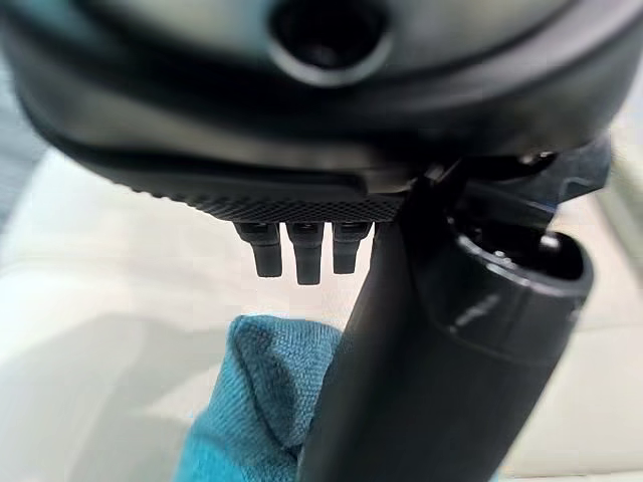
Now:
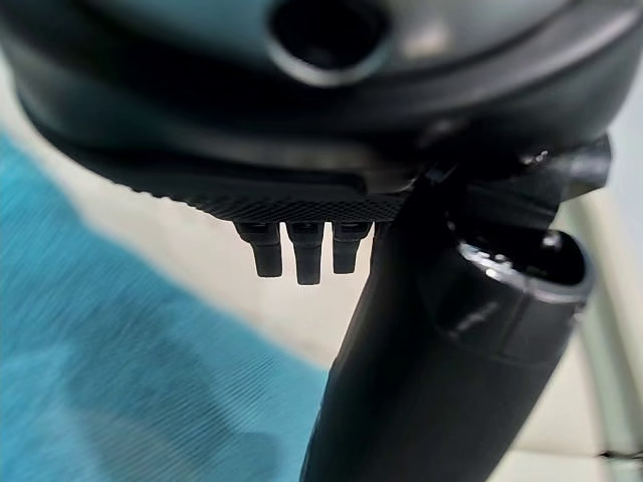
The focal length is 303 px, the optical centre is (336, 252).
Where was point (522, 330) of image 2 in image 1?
on the gripper
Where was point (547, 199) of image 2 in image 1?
on the gripper
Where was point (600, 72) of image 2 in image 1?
on the gripper
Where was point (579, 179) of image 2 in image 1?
on the gripper
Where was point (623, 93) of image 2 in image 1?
on the gripper
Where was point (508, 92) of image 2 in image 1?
on the gripper
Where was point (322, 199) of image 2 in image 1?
on the gripper
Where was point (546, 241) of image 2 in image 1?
on the gripper
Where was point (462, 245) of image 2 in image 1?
on the gripper
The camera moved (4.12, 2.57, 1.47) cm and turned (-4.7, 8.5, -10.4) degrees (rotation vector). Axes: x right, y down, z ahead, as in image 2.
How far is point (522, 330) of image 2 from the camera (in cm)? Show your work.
Match in image 1: it moves with the camera, so can't triangulate
Estimated depth ≈ 6.3 cm
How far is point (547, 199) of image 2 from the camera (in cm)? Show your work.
Match in image 1: it moves with the camera, so can't triangulate
Estimated depth ≈ 7.2 cm
